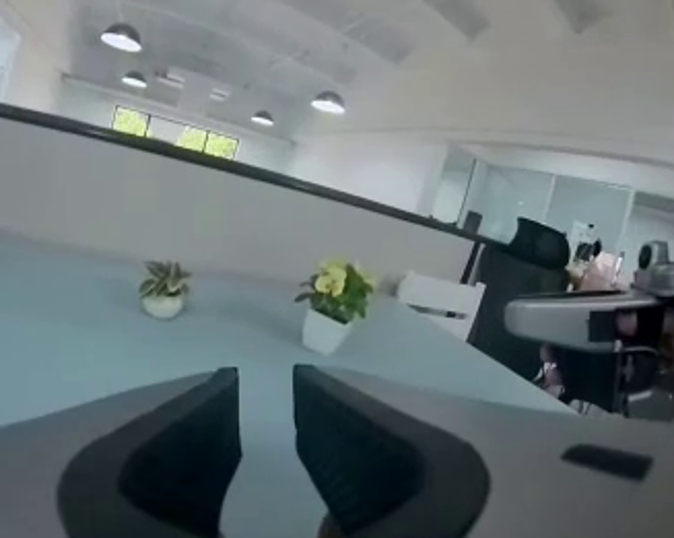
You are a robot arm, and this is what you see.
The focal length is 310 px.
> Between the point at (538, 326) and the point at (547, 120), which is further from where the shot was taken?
My answer is the point at (547, 120).
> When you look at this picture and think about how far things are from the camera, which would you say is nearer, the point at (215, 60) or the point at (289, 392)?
Going with the point at (289, 392).
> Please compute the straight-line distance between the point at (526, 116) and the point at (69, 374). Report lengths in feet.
The distance is about 12.7 ft.
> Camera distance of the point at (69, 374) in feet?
The depth is 0.8 ft.
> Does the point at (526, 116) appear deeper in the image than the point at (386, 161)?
No.
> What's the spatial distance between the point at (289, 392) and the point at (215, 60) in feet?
Close to 18.8 ft.
